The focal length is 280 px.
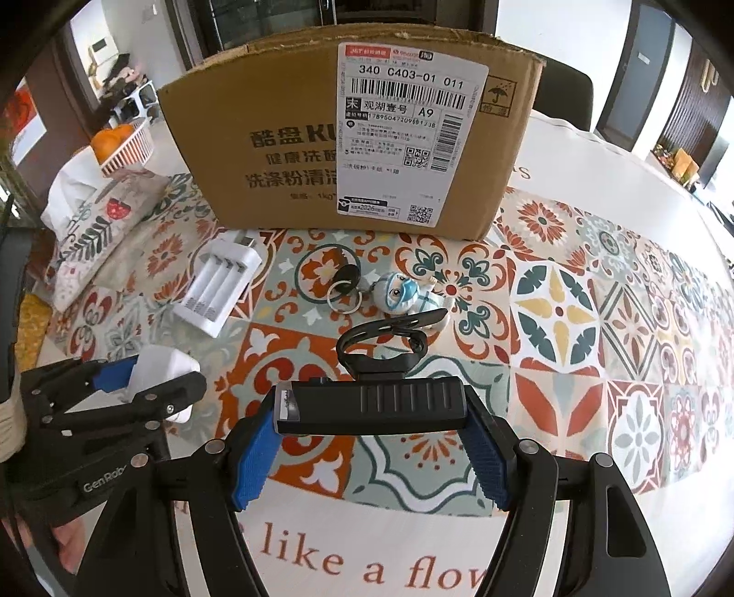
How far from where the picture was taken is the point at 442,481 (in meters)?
0.14

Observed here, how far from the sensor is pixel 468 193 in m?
0.17

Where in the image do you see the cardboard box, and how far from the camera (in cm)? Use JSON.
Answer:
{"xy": [285, 152], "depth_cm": 15.3}

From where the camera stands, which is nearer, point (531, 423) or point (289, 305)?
point (531, 423)

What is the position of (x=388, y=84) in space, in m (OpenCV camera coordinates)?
(0.009, -0.117, 0.108)

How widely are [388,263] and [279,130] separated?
0.404 ft

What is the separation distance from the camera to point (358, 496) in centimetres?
14.3

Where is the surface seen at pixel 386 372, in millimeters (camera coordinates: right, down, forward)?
(6, 21, 104)

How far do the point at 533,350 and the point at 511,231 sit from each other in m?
0.11

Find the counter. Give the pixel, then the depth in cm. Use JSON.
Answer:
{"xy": [574, 294], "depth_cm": 19.3}

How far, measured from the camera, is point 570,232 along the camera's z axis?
223 millimetres

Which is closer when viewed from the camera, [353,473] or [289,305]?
[353,473]

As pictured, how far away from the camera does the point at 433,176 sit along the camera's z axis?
0.16 metres

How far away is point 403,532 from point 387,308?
0.14 meters

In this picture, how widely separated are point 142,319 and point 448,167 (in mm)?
281

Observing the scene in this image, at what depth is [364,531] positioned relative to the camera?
132 mm

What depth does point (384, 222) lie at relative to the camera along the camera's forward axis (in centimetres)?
20.7

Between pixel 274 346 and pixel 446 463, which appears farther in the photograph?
pixel 274 346

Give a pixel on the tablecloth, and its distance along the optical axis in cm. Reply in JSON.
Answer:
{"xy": [367, 551], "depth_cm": 12.6}

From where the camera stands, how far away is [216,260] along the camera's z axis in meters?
0.21
